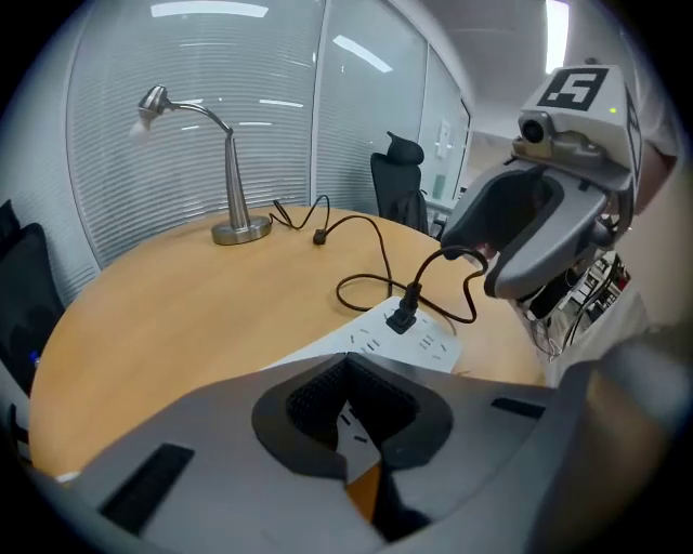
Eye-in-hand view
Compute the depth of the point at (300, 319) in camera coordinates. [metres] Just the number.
0.174
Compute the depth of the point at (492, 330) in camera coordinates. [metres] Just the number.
0.170
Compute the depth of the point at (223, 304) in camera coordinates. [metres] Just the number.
0.180
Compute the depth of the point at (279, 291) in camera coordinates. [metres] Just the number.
0.211
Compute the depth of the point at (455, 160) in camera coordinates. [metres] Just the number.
1.979
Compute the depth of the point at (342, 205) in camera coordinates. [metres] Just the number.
1.016
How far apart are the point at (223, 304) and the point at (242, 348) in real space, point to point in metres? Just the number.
0.079
